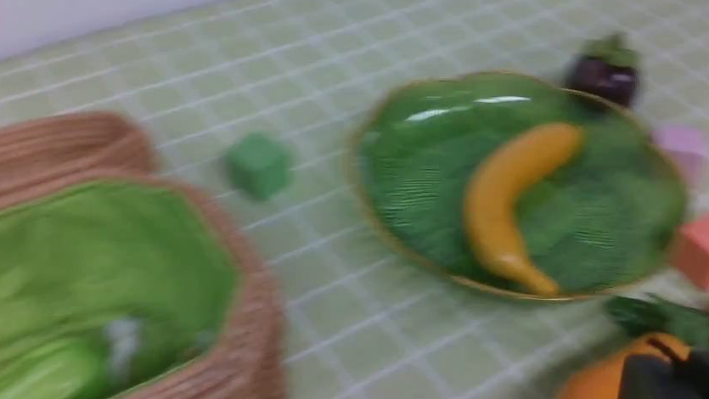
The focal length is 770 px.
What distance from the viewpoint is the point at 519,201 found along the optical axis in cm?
59.0

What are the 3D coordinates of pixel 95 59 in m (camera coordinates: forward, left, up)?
(0.749, 0.248, 0.135)

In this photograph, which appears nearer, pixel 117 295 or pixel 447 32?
pixel 117 295

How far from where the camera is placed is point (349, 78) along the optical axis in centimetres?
74.9

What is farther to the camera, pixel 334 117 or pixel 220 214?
pixel 334 117

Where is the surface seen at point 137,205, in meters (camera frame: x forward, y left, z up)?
(0.435, 0.122, -0.004)

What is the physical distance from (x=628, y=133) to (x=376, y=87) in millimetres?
245

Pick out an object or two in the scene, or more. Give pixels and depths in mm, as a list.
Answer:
- mangosteen [603,74]: 629 mm

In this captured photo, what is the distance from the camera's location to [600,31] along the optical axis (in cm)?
85.1

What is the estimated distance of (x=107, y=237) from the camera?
447 mm

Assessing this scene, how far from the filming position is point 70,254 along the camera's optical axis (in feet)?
1.45

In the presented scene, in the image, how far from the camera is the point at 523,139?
0.60m

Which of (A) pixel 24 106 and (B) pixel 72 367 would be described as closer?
(B) pixel 72 367

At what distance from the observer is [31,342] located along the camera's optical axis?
0.45m

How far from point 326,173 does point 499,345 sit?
21.2 centimetres

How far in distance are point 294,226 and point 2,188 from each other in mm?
225

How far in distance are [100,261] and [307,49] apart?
0.39m

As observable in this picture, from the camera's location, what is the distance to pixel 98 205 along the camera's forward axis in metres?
0.43
